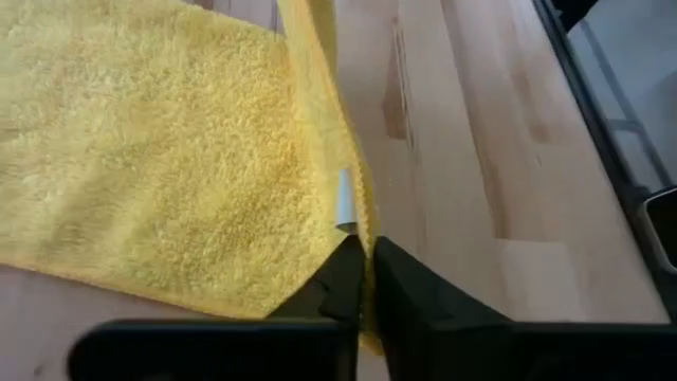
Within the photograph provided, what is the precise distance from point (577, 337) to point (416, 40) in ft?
0.823

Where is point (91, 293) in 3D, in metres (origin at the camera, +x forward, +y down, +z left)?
(0.132, 0.039, 0.097)

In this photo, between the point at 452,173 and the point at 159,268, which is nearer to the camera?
the point at 159,268

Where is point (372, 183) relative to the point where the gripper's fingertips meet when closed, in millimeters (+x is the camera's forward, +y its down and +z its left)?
(76, -24, -7)

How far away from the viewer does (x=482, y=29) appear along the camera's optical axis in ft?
0.908

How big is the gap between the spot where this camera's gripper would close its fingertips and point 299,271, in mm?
53

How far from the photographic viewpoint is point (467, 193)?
19.7cm

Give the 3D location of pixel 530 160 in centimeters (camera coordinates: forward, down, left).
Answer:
(22.2, -2.2, -12.4)

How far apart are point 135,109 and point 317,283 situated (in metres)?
0.153

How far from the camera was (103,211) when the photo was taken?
14.7cm

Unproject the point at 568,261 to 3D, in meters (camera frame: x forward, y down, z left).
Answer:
(0.192, 0.039, -0.129)

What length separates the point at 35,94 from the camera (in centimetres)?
16.3

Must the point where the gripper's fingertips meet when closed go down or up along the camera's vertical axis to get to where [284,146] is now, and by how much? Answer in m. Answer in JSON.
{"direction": "up", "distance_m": 0.043}

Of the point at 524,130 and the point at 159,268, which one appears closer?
the point at 159,268

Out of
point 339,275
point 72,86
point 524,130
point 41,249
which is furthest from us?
point 524,130

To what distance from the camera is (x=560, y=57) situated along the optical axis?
0.915 feet

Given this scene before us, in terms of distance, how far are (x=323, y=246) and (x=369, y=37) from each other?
0.158m

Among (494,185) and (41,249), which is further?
(494,185)

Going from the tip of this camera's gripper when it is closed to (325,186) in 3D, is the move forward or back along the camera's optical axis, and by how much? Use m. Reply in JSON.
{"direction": "forward", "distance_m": 0.060}

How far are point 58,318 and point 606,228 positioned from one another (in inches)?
11.21

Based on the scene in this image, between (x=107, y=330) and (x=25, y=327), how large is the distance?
0.132 m

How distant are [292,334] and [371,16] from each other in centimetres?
26.1

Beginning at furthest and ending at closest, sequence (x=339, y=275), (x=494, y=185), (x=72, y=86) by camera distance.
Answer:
(x=494, y=185) > (x=72, y=86) > (x=339, y=275)

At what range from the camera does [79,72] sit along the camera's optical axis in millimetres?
174

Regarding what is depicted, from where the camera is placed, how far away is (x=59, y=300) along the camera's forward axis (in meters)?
0.129

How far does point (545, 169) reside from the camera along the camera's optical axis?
221 mm

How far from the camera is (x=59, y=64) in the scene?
17.3cm
